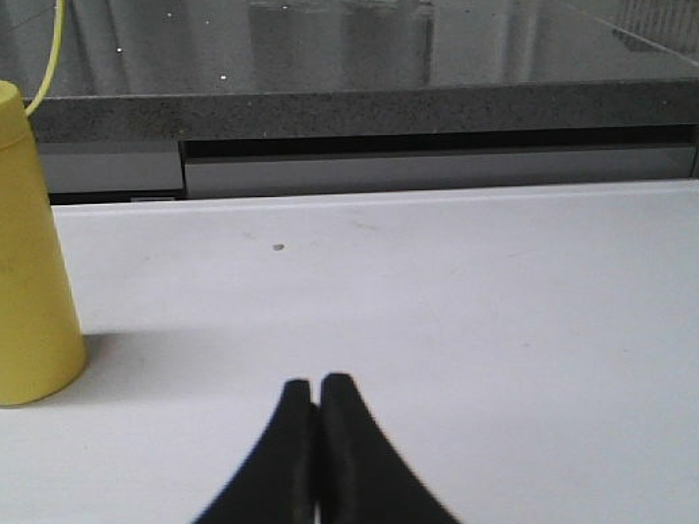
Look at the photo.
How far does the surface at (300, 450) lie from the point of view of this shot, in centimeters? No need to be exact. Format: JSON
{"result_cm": 9}
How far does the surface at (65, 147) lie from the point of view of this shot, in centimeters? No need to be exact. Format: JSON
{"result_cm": 55}
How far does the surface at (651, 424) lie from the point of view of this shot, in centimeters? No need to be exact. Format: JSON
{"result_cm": 35}
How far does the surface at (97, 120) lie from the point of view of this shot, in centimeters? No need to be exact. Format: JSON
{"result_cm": 53}
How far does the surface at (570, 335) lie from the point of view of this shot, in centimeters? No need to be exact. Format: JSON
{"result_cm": 42}
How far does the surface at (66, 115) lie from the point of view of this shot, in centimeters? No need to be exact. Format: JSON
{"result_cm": 53}
